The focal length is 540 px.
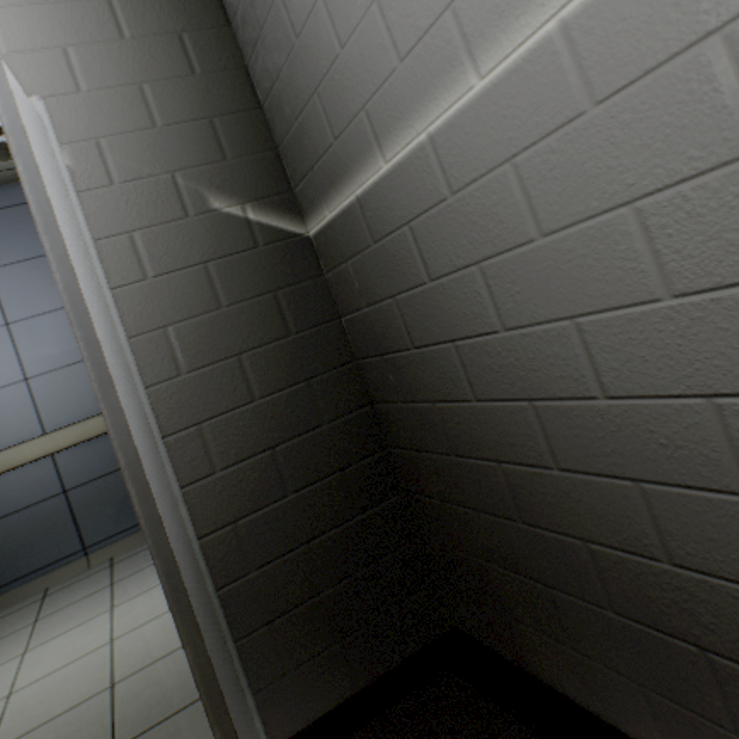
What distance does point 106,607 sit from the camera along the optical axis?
11.2ft

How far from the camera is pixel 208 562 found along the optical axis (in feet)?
5.70

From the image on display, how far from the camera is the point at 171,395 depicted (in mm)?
1708

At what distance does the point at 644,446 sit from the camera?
1.10m

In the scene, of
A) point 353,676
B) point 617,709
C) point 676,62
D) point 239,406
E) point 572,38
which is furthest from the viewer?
point 353,676

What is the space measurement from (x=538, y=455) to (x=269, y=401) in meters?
0.89

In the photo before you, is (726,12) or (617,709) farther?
(617,709)

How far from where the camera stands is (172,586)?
1321 millimetres

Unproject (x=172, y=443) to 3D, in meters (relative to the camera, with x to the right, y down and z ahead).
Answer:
(-0.63, 0.23, 1.70)

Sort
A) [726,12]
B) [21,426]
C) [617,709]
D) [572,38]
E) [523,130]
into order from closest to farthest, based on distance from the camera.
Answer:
[726,12], [572,38], [523,130], [617,709], [21,426]

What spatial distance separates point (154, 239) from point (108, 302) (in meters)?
0.26

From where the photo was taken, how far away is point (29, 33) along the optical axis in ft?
5.11

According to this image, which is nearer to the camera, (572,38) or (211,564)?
(572,38)

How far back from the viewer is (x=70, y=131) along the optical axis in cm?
160

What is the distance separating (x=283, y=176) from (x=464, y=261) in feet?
3.08

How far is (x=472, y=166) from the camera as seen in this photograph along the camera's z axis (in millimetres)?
1164

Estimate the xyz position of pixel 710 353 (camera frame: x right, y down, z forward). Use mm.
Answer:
(522, -33, 916)

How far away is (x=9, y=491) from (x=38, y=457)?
33 centimetres

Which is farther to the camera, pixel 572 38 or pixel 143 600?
pixel 143 600

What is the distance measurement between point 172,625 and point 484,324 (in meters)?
2.45

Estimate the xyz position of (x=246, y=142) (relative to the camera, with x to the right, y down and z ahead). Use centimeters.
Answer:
(-45, -83, 187)

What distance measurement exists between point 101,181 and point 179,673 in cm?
204

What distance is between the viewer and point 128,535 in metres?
4.56
